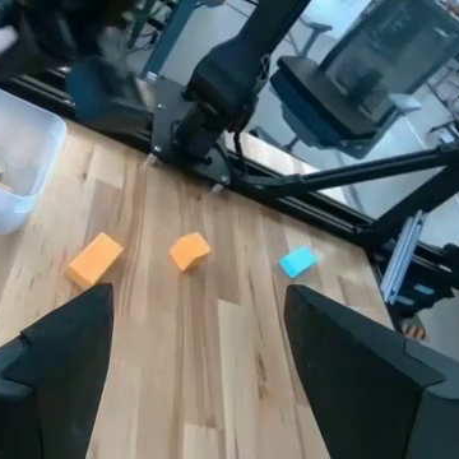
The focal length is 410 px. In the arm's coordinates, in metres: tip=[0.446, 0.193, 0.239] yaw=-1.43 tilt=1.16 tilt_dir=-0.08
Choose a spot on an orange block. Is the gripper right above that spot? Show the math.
Orange block: pixel (100, 254)
Where the gripper would land: below the image
Error right in the image ≈ 0.024 m
Error up in the image ≈ 0.205 m
Image right, in the arm's axes = (cos(yaw), sin(yaw)) = (cos(-1.43), sin(-1.43)) = (0.140, -0.990)
Image up, in the arm's axes = (-sin(yaw), cos(yaw)) = (0.990, 0.140)
Move = error right × image right + error up × image up = 0.024 × (0.140, -0.990) + 0.205 × (0.990, 0.140) = (0.206, 0.005) m
Target = tip + move = (0.446, 0.193) + (0.206, 0.005) = (0.652, 0.198) m
Length of the move = √(0.206² + 0.005²) = 0.206 m
Lined up (within 0.02 m)? 0.206 ≥ 0.02, so no
